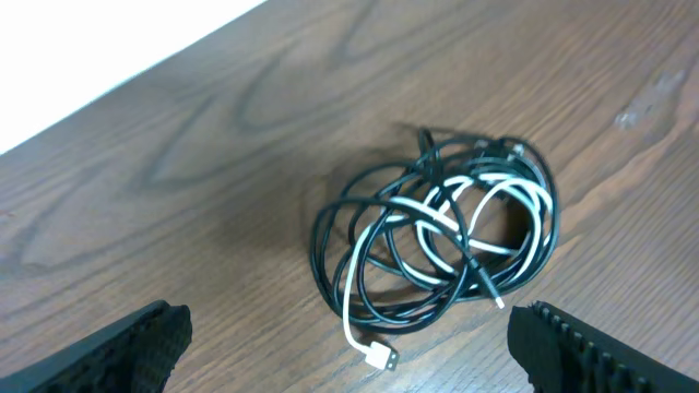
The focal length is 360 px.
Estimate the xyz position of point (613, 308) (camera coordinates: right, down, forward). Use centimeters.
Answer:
(18.7, 8.0, 25.1)

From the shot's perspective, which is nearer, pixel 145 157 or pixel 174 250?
pixel 174 250

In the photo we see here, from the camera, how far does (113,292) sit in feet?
0.864

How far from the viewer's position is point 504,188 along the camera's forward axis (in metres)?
0.256

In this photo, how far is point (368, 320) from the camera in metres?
0.240

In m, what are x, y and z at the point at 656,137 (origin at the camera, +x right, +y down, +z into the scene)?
(0.254, -0.050, 0.292)

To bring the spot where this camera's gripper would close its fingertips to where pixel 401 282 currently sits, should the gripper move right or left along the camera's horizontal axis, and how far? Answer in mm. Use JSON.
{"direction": "right", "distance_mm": 37}

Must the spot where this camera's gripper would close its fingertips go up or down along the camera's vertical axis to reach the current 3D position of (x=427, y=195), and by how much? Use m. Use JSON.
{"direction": "up", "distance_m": 0.035}

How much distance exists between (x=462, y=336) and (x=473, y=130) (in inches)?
6.47

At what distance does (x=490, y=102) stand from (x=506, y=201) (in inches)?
3.57

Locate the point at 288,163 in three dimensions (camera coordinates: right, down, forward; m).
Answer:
(-0.052, -0.028, 0.293)

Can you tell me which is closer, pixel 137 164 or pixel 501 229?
pixel 501 229

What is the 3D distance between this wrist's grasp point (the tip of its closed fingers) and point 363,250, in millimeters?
125

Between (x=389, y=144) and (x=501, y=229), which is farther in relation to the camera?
(x=389, y=144)

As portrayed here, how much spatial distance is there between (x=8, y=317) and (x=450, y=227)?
323 mm

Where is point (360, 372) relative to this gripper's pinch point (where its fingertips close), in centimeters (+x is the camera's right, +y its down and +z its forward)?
(0.7, 8.7, 14.6)

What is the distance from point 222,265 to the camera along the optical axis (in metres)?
0.268

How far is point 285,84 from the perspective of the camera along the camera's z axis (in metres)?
0.318

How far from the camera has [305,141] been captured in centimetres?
29.9

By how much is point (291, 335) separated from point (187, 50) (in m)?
0.275

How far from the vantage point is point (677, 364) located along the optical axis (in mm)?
238

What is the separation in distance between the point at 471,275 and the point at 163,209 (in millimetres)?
237

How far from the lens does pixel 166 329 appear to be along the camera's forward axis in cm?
8.2

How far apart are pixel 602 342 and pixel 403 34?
1.050ft

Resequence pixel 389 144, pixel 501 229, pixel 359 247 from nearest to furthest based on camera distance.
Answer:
pixel 359 247, pixel 501 229, pixel 389 144

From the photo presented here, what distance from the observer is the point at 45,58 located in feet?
0.888

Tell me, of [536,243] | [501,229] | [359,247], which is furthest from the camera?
[501,229]
